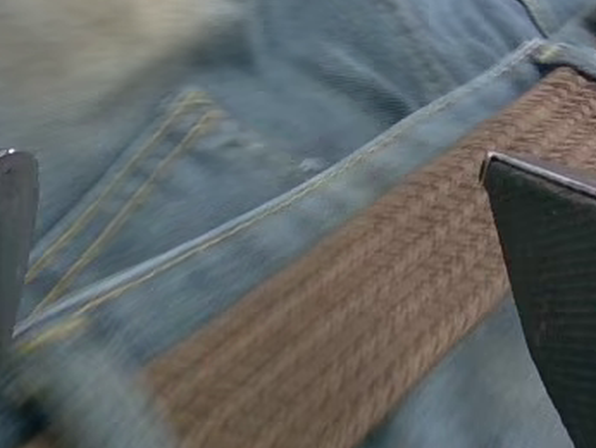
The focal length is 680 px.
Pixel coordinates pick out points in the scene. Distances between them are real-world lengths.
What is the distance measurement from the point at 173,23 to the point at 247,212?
0.179ft

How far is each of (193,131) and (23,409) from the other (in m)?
0.074

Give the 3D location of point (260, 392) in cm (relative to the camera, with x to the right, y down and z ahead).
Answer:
(-0.7, 2.8, 11.5)

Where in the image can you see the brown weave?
[347,331]

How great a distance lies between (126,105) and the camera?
0.145 meters

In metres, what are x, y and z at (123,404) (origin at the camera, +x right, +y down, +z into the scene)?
(-0.027, 0.027, 0.103)

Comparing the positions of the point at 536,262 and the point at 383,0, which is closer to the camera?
the point at 536,262

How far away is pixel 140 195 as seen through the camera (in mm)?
136

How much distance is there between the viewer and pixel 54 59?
13.7 cm

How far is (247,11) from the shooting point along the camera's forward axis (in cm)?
18.3

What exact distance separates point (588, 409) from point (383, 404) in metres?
0.046

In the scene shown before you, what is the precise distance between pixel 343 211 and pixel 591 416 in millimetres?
82

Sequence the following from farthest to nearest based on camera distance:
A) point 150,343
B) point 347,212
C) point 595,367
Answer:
point 347,212 → point 150,343 → point 595,367

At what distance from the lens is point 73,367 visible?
4.05 inches

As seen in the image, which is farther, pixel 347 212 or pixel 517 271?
pixel 347 212

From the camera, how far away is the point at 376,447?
12.7 cm

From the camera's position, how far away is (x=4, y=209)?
81 millimetres

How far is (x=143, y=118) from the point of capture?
147 millimetres
